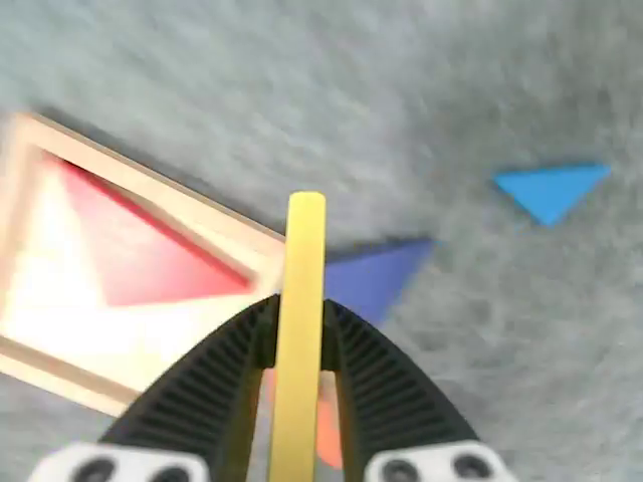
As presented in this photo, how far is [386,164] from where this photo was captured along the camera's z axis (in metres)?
0.198

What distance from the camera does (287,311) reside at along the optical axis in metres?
0.111

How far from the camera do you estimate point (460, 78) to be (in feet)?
0.611

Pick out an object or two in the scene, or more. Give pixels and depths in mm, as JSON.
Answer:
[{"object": "light blue triangle", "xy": [550, 189], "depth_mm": 192}, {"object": "dark blue triangle", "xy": [377, 276], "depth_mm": 204}]

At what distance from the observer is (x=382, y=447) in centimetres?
7.9

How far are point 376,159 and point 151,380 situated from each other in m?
0.158

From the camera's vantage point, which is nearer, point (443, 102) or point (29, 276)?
point (443, 102)

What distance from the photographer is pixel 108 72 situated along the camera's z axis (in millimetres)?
188

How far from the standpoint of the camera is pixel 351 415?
87mm

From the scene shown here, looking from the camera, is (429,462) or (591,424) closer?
(429,462)

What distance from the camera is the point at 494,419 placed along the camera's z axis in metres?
0.241

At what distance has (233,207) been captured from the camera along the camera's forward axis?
20.6cm

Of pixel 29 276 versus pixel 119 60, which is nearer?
pixel 119 60

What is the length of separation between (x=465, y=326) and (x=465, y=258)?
0.036m

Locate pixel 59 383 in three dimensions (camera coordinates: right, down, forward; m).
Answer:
(-0.126, 0.073, 0.226)

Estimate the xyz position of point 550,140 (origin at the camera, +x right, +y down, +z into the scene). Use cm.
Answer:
(9.9, -4.0, 19.3)

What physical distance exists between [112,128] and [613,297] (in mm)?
241

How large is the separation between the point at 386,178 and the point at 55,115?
143 mm
